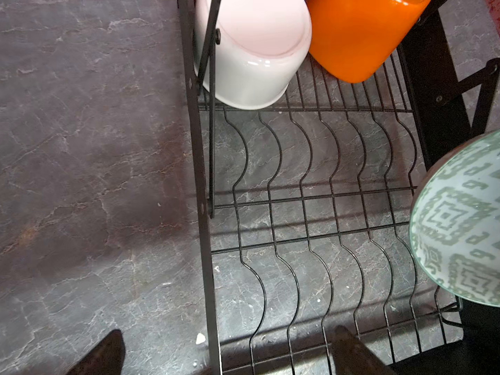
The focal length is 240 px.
Tell me whether the jaws would still fall short of the white bowl at (264,28) once pushed 40cm along their axis. Nope.
In the camera on the hand, the white bowl at (264,28) is how much up or down from the gripper center line? 12cm up.
Determine whether the grey-green patterned bowl at (486,223) is within 14cm of the end-effector fingertips. Nope.
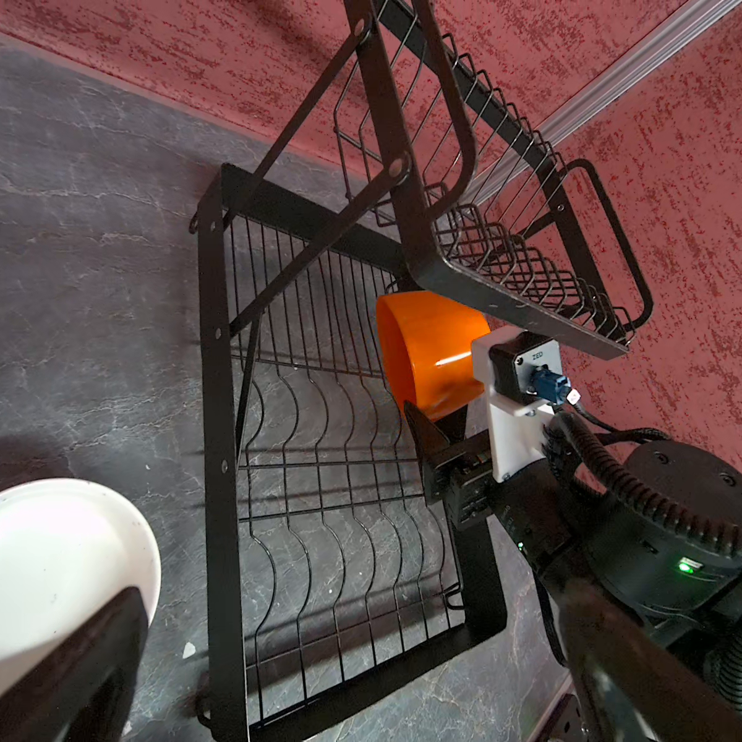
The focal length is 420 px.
Tell me whether the jaws would still fall short of the white bowl at (38,554) once pushed 5.3cm along their axis. Yep.
Determine whether the orange bowl at (430,328) is within 10cm of the end-effector fingertips. Nope.
